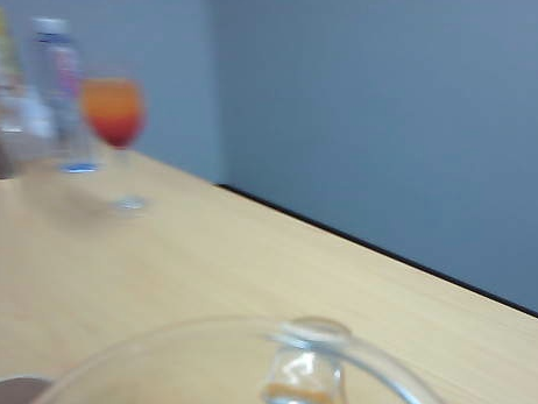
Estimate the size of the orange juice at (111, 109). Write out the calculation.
True span ≈ 8.5 cm
Endpoints: (111, 78), (111, 144)
Apparent span = 144 − 78 = 66 px
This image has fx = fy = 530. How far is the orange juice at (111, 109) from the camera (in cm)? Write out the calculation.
Depth = focal length × true span ÷ apparent span = 530 × 8.5 ÷ 66 = 68.3 cm
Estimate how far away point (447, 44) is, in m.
1.599
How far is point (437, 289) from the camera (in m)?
0.632
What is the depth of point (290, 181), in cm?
237.5
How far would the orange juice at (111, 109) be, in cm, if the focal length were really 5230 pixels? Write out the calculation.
Depth = focal length × true span ÷ apparent span = 5230 × 8.5 ÷ 66 = 673.6 cm
